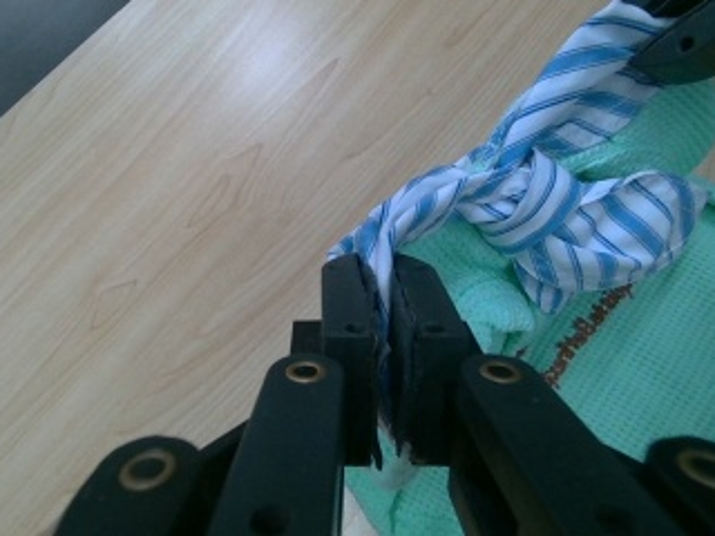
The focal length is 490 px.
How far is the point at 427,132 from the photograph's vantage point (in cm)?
25.0

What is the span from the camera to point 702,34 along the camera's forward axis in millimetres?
96

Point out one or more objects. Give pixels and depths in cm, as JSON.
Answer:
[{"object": "striped strap", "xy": [530, 217], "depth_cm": 10.2}, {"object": "green cloth", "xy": [666, 360], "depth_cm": 17.9}]

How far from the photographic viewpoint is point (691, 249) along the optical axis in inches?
7.59

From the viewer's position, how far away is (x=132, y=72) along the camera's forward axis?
1.016ft

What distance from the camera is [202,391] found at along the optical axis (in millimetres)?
208

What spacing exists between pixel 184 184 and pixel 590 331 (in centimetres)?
20.8

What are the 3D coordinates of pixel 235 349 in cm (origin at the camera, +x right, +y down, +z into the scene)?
(-5.5, 3.7, 21.4)

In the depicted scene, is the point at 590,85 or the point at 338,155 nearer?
the point at 590,85

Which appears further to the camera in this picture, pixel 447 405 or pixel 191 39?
pixel 191 39

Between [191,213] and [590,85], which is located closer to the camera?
[590,85]

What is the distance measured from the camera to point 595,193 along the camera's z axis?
109mm

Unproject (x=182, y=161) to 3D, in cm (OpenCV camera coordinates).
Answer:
(-10.0, -6.0, 26.8)

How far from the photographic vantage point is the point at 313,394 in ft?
0.215

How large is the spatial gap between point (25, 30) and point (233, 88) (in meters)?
1.459

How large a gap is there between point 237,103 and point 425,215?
0.222 meters

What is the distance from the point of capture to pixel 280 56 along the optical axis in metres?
0.293

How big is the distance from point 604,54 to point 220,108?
22.9 centimetres
